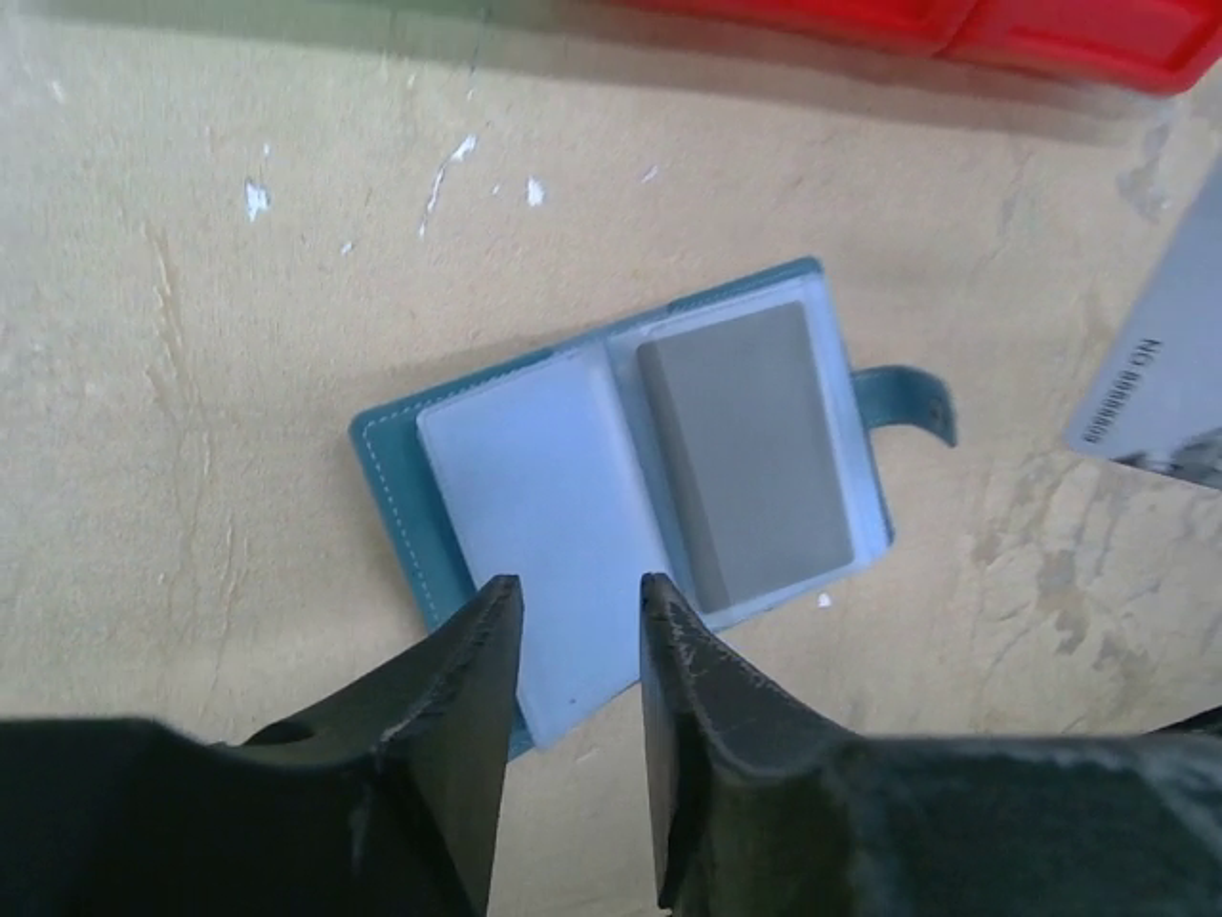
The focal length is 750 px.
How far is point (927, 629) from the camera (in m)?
0.282
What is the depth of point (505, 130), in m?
0.202
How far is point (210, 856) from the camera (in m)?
0.037
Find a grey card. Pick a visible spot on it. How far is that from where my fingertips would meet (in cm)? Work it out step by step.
Where the fingertips would meet: at (579, 590), depth ≈ 14.8 cm
Grey card: at (745, 455), depth ≈ 22.8 cm
Ahead = object depth − fingertip depth = 22.8 − 14.8 = 8.0 cm
Right of the fingertips ≈ 4.6 cm
Down from the fingertips ≈ -2.8 cm
Straight-line distance = √(ahead² + right² + down²) = √(8.0² + 4.6² + (-2.8)²) = 9.6 cm
